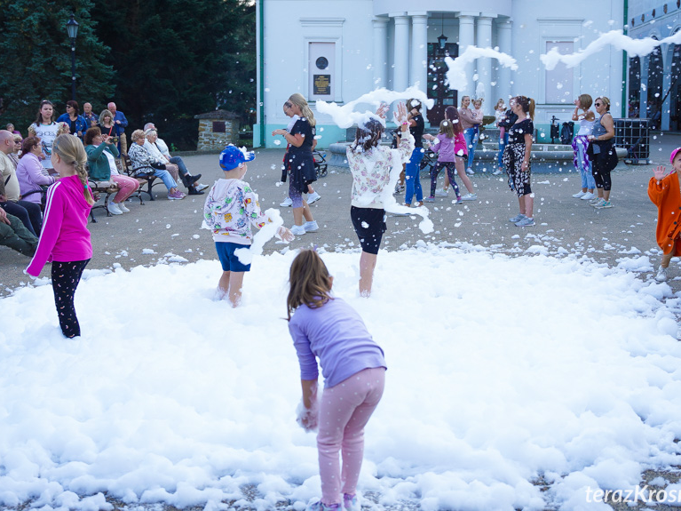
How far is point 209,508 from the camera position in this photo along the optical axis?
3509 millimetres

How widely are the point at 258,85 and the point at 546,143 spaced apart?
1204 cm

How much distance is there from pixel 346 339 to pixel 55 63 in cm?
2959

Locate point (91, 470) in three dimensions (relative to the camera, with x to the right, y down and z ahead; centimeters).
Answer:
(-132, 114, 388)

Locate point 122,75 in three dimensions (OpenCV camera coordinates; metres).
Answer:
(-9.97, -8.23, 33.48)

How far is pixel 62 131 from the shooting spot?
13.5 metres

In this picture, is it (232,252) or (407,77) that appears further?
(407,77)

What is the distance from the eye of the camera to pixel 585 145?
13580mm

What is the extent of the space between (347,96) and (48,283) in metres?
23.3

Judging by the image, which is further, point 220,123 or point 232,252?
point 220,123

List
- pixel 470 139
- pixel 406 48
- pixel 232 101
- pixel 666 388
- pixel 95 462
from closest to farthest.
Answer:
1. pixel 95 462
2. pixel 666 388
3. pixel 470 139
4. pixel 406 48
5. pixel 232 101

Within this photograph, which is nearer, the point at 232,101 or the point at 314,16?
the point at 314,16

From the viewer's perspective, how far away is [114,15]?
32.4 meters

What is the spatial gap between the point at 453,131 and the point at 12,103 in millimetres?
21907

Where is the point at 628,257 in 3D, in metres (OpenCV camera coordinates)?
(3.49, 0.02, 8.83)

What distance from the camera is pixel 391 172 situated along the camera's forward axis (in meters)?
7.03

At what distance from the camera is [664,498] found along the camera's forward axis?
3.52 meters

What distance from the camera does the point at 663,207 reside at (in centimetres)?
784

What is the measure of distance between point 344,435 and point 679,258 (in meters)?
6.47

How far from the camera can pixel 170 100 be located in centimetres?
3342

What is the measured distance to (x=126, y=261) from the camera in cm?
907

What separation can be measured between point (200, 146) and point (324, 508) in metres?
29.3

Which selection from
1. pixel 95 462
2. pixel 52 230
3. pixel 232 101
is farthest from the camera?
pixel 232 101
